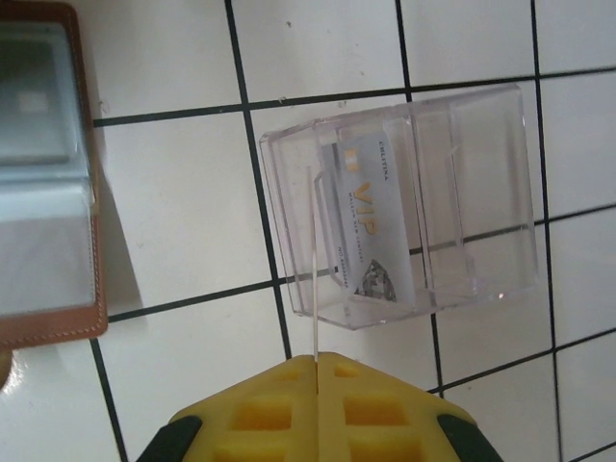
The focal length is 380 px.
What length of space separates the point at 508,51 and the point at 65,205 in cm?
27.8

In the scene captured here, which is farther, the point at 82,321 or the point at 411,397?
the point at 82,321

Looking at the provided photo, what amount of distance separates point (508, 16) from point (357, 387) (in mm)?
272

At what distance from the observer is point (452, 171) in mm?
246

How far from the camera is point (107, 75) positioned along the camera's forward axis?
0.187 meters

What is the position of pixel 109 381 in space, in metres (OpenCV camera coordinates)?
(-0.107, 0.079, 0.202)

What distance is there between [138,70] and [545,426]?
369 millimetres

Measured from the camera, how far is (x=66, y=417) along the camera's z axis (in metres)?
0.198

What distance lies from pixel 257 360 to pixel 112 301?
0.284ft

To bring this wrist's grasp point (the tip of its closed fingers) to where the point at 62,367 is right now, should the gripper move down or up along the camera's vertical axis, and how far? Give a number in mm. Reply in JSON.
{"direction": "down", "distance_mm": 34}

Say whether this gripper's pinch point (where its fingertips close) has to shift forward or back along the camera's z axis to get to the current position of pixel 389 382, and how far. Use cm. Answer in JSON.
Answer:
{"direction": "back", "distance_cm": 2.0}

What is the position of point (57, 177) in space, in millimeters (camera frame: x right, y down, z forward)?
(-116, -27, 174)

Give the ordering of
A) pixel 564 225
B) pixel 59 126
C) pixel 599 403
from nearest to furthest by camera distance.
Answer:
pixel 59 126, pixel 564 225, pixel 599 403

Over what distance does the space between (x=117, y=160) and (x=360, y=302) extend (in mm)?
158

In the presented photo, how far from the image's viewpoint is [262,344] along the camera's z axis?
22.3 cm

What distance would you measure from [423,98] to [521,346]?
7.55 inches

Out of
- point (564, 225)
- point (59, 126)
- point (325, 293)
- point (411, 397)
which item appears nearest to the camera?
point (411, 397)

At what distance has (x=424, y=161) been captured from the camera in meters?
0.239

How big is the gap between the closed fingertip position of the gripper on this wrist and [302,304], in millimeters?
134

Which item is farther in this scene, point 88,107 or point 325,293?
point 325,293

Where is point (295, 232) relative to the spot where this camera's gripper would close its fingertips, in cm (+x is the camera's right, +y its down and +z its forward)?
(-0.9, -3.6, 12.8)

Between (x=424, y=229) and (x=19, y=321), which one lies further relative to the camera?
(x=424, y=229)

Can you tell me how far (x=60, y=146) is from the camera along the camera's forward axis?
0.569 feet

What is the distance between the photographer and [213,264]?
21.1cm

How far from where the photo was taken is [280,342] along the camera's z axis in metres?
0.226

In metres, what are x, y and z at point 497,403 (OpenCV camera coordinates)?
(0.139, 0.124, 0.276)

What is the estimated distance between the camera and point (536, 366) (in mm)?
283
